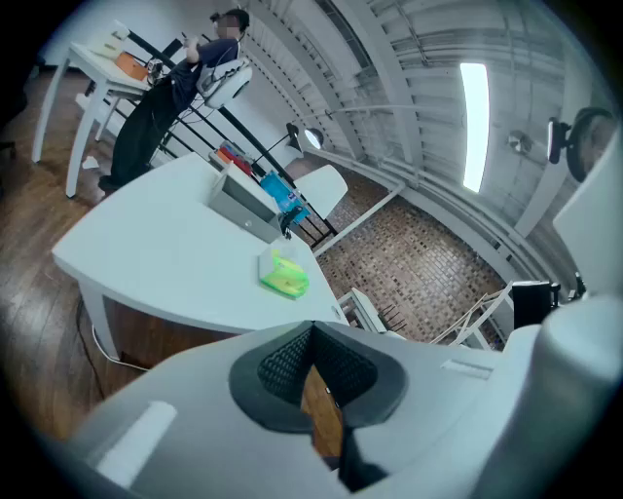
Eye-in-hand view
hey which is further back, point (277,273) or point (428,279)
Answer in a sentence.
Ranking point (277,273) and point (428,279) by depth, the farther comes out as point (428,279).
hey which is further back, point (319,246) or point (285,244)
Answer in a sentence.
Ranking point (319,246) and point (285,244) by depth, the farther comes out as point (319,246).
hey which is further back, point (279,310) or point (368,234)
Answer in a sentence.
Ranking point (279,310) and point (368,234) by depth, the farther comes out as point (368,234).
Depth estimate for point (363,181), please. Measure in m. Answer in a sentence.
As far as I can tell, point (363,181) is 3.20 m from the camera.
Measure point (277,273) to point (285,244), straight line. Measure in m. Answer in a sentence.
Point (277,273) and point (285,244) are 0.33 m apart.
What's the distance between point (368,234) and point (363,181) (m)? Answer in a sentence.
The distance separating point (368,234) and point (363,181) is roughly 1.48 m.
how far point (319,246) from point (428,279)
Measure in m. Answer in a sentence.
As the crow flies, point (319,246) to point (428,279) is 1.97 m.
